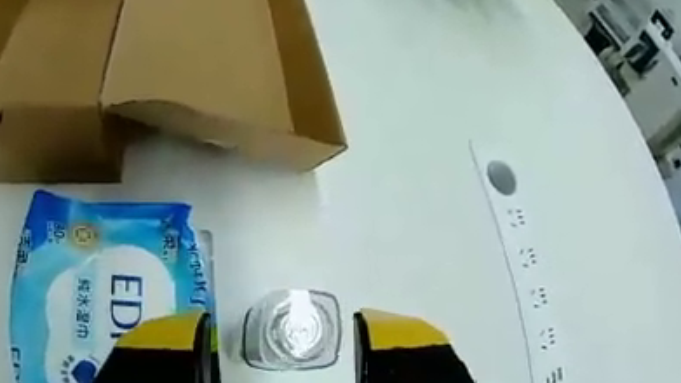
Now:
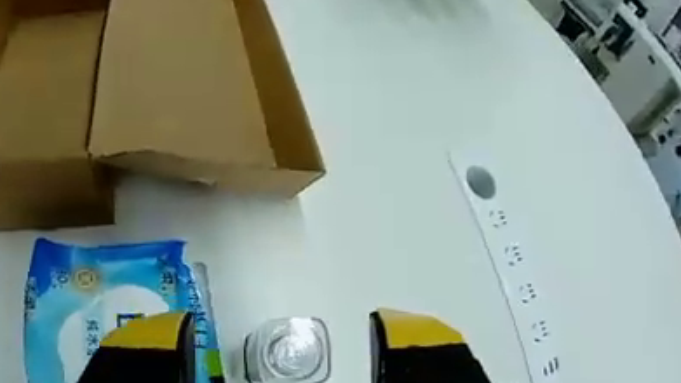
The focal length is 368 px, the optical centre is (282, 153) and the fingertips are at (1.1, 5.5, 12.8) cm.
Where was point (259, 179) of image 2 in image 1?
[276, 147]
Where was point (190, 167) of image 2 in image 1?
[202, 124]
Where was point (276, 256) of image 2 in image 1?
[286, 229]
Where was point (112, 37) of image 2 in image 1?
out of view
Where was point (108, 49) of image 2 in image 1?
[129, 6]
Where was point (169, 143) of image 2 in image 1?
[185, 100]
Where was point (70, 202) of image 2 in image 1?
[76, 157]
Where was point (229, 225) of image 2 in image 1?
[239, 192]
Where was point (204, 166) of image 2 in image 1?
[216, 123]
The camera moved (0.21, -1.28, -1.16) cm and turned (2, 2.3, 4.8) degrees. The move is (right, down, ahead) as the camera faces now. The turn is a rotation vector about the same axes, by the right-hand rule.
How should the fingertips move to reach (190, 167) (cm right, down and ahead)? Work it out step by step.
Same point in image 1: (202, 124)
Lens distortion: small
Without the rotation = (202, 124) rotated by (-2, -2.3, -4.8) degrees = (185, 144)
Disparity in y = 144 - 167 = -23 px
Pixels from centre = 144 - 153 = -9 px
Depth = (focal length * move down - pixels from centre * move ahead) / disparity = (368 * (-1.28) - (-9) * (-1.16)) / (-23) = (-471.04 - 10.44) / (-23) = -481.48 / (-23) = 20.9 cm
Right of the camera = (x - centre x) * depth / focal length = (190 - 282) * 20.9 / 368 = -5.2 cm
Down from the camera = (y - centre y) * depth / focal length = (167 - 153) * 20.9 / 368 = 0.8 cm
Offset = (right, down, depth) - fingertips = (-5.2, 0.8, 20.9) - (1.1, 5.5, 12.8) = (-6.3, -4.7, 8.1) cm
Would the fingertips close on that exact spot? no
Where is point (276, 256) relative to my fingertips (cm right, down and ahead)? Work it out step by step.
Same point in image 1: (286, 229)
Lens distortion: too large to triangulate
Depth by eye ≈ 26.6 cm
Right of the camera ≈ -0.5 cm
Down from the camera ≈ 7.7 cm
Offset = (right, down, depth) - fingertips = (-0.5, 7.7, 26.6) - (1.1, 5.5, 12.8) = (-1.6, 2.2, 13.8) cm
Would the fingertips close on that exact spot? no
